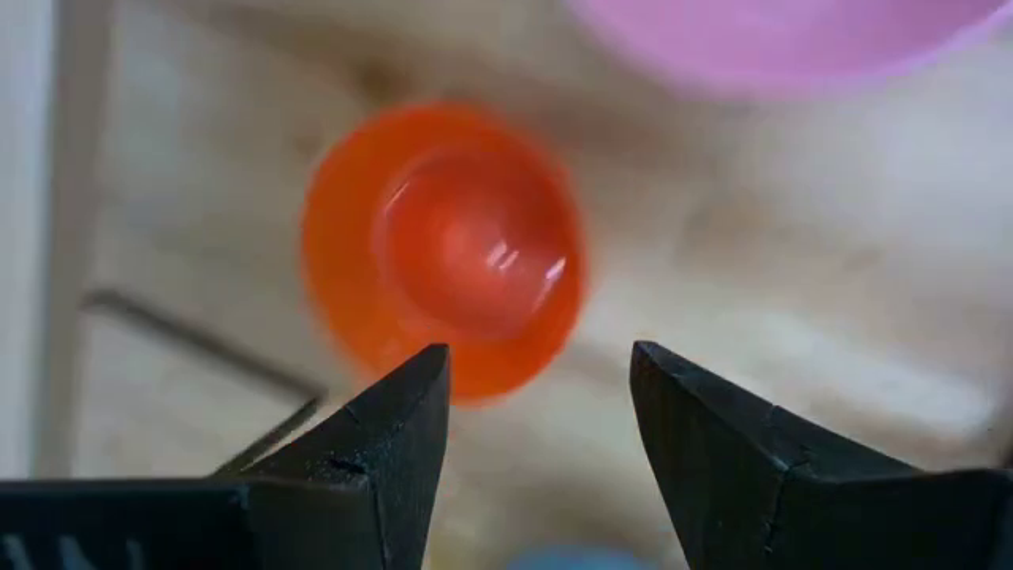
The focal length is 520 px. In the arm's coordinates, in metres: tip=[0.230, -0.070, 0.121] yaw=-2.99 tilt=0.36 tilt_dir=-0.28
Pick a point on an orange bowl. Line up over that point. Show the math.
Orange bowl: pixel (443, 246)
Where the gripper would land: (623, 265)
Gap right in the picture ≈ -0.085 m
Gap up in the picture ≈ 0.006 m
Picture right, in the arm's axes = (cos(yaw), sin(yaw)) = (cos(-2.99), sin(-2.99)) = (-0.989, -0.151)
Picture up, in the arm's axes = (-sin(yaw), cos(yaw)) = (0.151, -0.989)
Move = gap right × picture right + gap up × picture up = -0.085 × (-0.989, -0.151) + 0.006 × (0.151, -0.989) = (0.085, 0.007) m
Goal = tip + move = (0.230, -0.070) + (0.085, 0.007) = (0.315, -0.063) m
Length of the move = √(0.085² + 0.007²) = 0.085 m
Lined up to begin with (within 0.02 m)? 0.085 ≥ 0.02, so no
